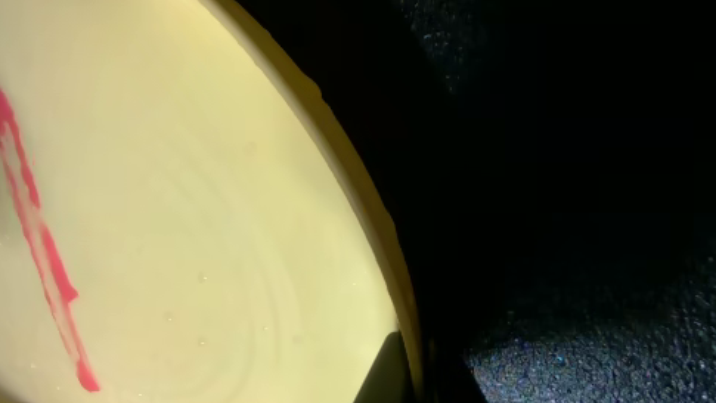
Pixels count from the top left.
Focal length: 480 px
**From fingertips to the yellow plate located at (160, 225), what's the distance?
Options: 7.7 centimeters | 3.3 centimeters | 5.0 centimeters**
7.7 centimeters

